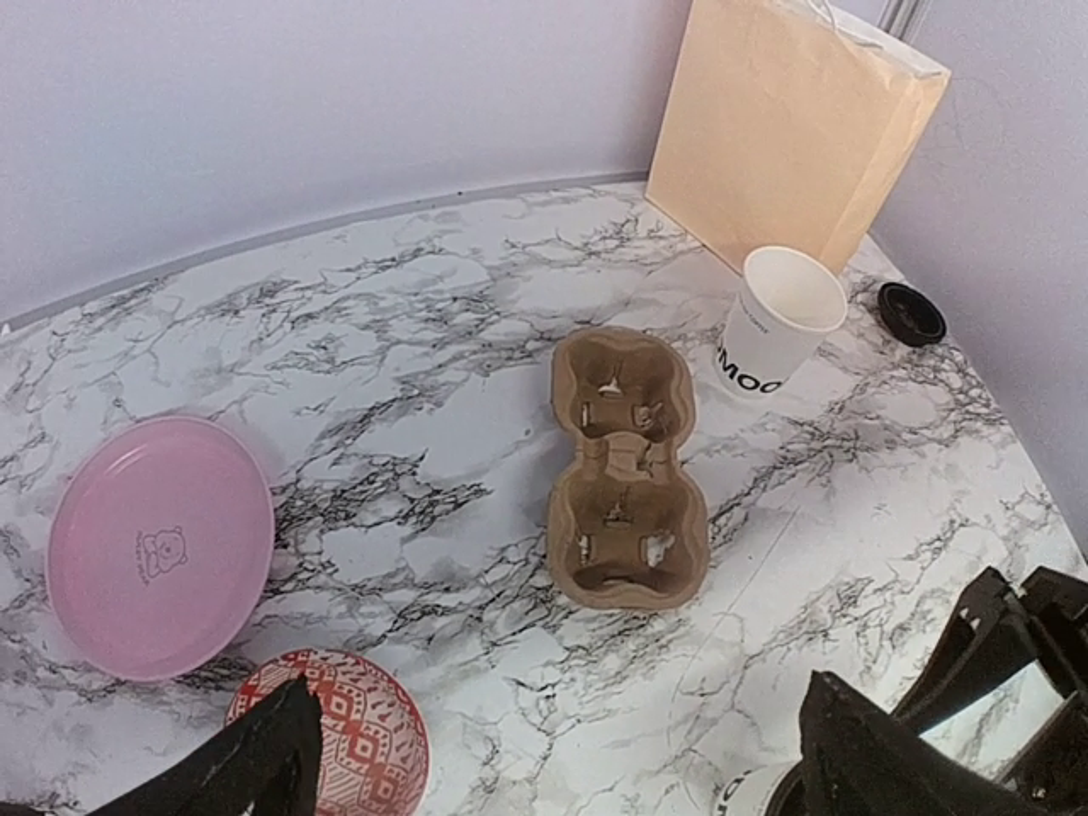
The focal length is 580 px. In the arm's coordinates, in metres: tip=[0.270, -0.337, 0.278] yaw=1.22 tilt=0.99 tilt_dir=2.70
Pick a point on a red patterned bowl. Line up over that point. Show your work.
Red patterned bowl: pixel (376, 755)
Spot straight below the gripper: (504, 731)
Error right in the image ≈ -0.077 m
Error up in the image ≈ -0.020 m
Image right, in the arm's axes = (cos(yaw), sin(yaw)) = (cos(1.22), sin(1.22)) = (0.344, 0.939)
Image up, in the arm's axes = (-sin(yaw), cos(yaw)) = (-0.939, 0.344)
Move = error right × image right + error up × image up = -0.077 × (0.344, 0.939) + (-0.020) × (-0.939, 0.344) = (-0.008, -0.079) m
Target = tip + move = (0.270, -0.337) + (-0.008, -0.079) = (0.262, -0.416) m
Distance to move = √((-0.008)² + (-0.079)²) = 0.079 m
Lined up to begin with (within 0.02 m)? 0.079 ≥ 0.02, so no
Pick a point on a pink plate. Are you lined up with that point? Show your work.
Pink plate: pixel (164, 527)
Spot straight below the gripper: (504, 731)
Error right in the image ≈ -0.258 m
Error up in the image ≈ 0.117 m
Image right, in the arm's axes = (cos(yaw), sin(yaw)) = (cos(1.22), sin(1.22)) = (0.344, 0.939)
Image up, in the arm's axes = (-sin(yaw), cos(yaw)) = (-0.939, 0.344)
Move = error right × image right + error up × image up = -0.258 × (0.344, 0.939) + 0.117 × (-0.939, 0.344) = (-0.199, -0.202) m
Target = tip + move = (0.270, -0.337) + (-0.199, -0.202) = (0.071, -0.539) m
Distance to move = √((-0.199)² + (-0.202)²) = 0.284 m
Lined up (within 0.02 m)? 0.284 ≥ 0.02, so no
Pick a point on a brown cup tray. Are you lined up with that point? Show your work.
Brown cup tray: pixel (629, 548)
Spot straight below the gripper: (504, 731)
Error right in the image ≈ 0.085 m
Error up in the image ≈ 0.125 m
Image right, in the arm's axes = (cos(yaw), sin(yaw)) = (cos(1.22), sin(1.22)) = (0.344, 0.939)
Image up, in the arm's axes = (-sin(yaw), cos(yaw)) = (-0.939, 0.344)
Move = error right × image right + error up × image up = 0.085 × (0.344, 0.939) + 0.125 × (-0.939, 0.344) = (-0.088, 0.123) m
Target = tip + move = (0.270, -0.337) + (-0.088, 0.123) = (0.182, -0.214) m
Distance to move = √((-0.088)² + 0.123²) = 0.151 m
Lined up (within 0.02 m)? 0.151 ≥ 0.02, so no
